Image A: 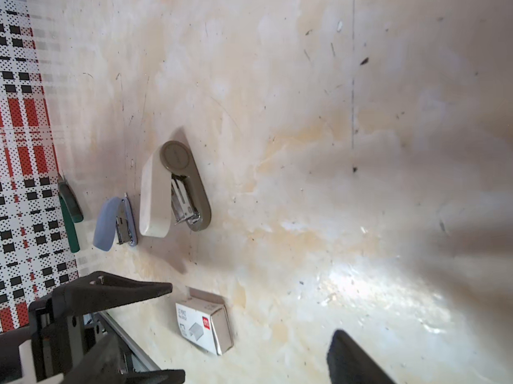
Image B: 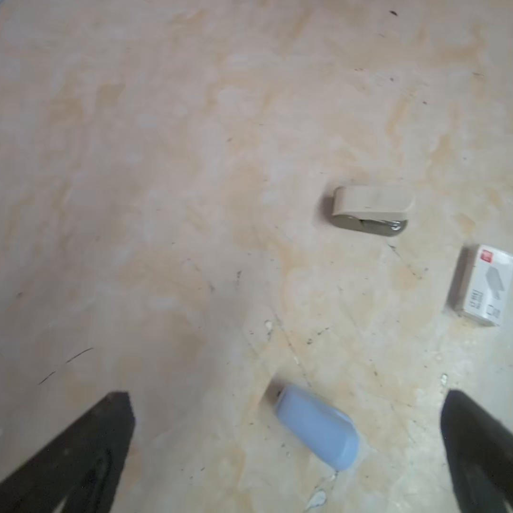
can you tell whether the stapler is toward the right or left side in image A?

left

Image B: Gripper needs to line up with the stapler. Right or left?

right

